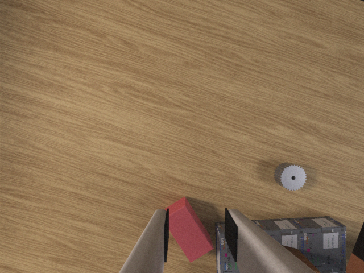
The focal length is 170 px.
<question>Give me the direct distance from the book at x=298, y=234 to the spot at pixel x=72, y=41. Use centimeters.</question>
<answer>50.2 centimeters</answer>
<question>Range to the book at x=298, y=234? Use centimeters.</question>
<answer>28.7 centimeters</answer>
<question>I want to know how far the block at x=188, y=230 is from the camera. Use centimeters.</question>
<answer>27.9 centimeters</answer>
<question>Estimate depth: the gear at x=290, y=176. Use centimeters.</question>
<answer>29.3 centimeters</answer>
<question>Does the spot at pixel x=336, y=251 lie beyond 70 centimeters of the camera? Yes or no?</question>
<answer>No</answer>
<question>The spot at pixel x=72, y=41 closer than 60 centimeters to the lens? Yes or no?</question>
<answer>Yes</answer>
